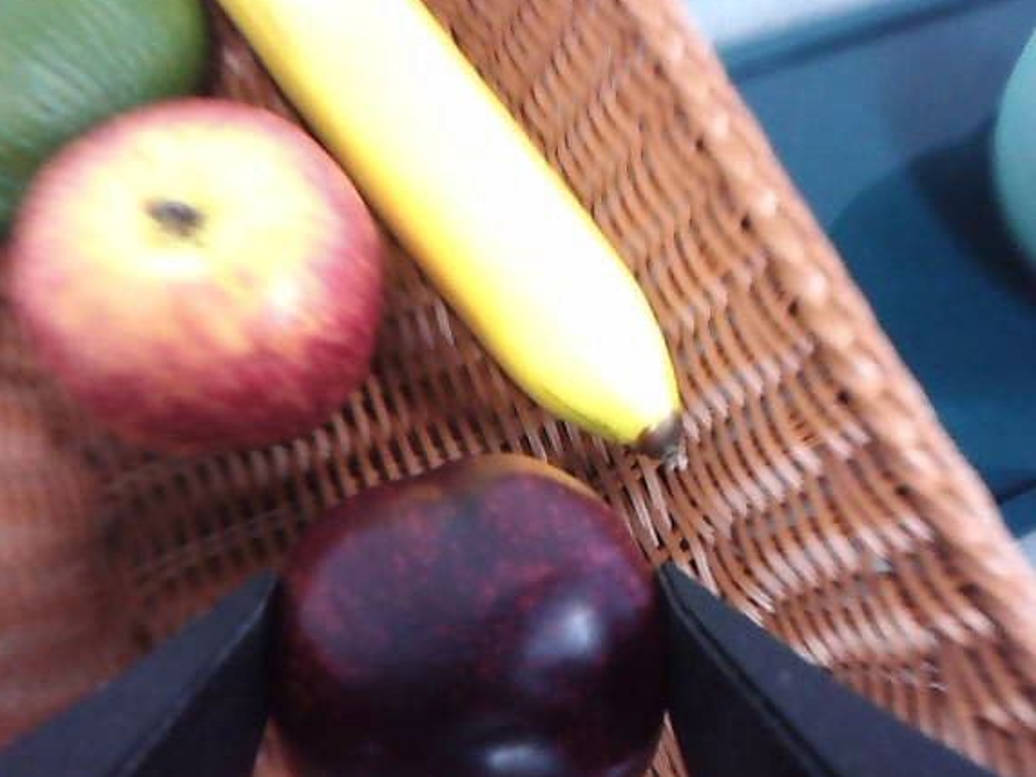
Operator: Which word wrongly describes where the banana @ x=457, y=212 is relative to the red-yellow apple @ x=194, y=267, right or left?
Robot: left
Operator: After releasing the banana @ x=457, y=212, which way in the camera image should the wrist move to get to the green fruit @ x=49, y=58, right or left?
Robot: left
Operator: Suppose the planner mirrors the frame horizontally. Which side, right or left, holds the wicker basket @ x=783, y=413?
Robot: left
Operator: If a depth cutoff kept only the closer of the green fruit @ x=49, y=58 and the plum @ x=473, y=638, would the green fruit @ x=49, y=58 be kept?
Robot: no
Operator: To bring the red-yellow apple @ x=194, y=267 horizontally closer to the plum @ x=473, y=638, is moving it rightward in the image the wrong way?
Robot: no
Operator: Suppose a depth-based mist overlay is applied to the picture. Which of the banana @ x=457, y=212 or the plum @ x=473, y=638 would be hidden less by the mist?
Robot: the plum
